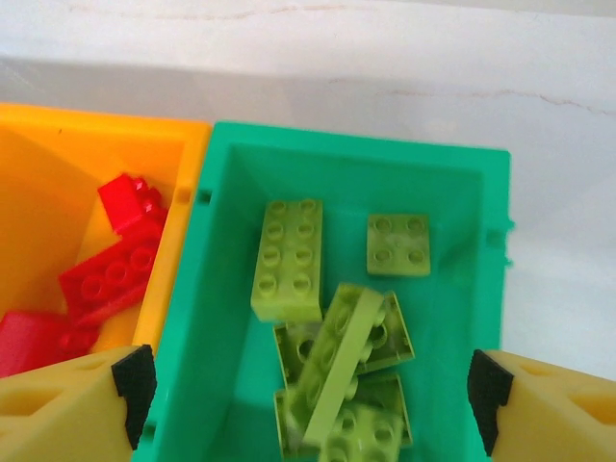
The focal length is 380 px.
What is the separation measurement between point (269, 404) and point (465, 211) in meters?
0.14

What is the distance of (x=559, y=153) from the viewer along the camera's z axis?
21.6 cm

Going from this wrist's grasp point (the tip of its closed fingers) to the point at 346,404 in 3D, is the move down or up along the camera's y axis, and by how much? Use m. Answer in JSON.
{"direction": "down", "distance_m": 0.043}

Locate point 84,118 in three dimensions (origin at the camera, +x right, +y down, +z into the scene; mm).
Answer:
(-103, -52, 174)

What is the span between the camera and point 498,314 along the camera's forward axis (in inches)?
5.05

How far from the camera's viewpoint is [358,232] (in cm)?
21.0

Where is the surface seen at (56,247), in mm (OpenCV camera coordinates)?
(-147, 10, 221)

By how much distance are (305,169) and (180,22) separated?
0.20m

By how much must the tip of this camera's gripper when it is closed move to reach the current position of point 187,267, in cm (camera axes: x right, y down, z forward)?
(-4.8, -2.0, 5.3)

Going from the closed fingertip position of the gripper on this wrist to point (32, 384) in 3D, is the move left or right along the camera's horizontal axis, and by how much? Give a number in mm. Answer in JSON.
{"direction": "left", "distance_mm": 53}

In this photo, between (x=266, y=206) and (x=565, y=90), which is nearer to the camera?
(x=266, y=206)

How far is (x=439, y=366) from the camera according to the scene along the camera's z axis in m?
0.17

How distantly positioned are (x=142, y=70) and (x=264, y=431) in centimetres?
25.4

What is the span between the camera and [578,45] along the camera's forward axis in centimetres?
23.0

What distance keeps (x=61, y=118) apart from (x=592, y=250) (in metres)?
0.28

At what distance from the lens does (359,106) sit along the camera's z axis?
0.24 metres

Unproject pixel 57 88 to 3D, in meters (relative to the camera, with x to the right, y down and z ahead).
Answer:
(-0.187, -0.107, 0.281)

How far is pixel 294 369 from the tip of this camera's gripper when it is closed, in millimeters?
97

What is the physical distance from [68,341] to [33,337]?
1.6cm

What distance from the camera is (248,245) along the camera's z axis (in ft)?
0.63

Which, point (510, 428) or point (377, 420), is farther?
point (377, 420)

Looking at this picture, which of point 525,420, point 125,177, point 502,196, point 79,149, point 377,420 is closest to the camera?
point 525,420

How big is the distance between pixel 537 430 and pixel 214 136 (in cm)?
14.5

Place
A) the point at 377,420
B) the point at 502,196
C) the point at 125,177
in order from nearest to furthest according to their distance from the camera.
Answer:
the point at 502,196
the point at 377,420
the point at 125,177

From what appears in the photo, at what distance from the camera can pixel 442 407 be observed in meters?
0.15

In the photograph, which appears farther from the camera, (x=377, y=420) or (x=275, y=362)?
(x=275, y=362)

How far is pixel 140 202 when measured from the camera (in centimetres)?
20.9
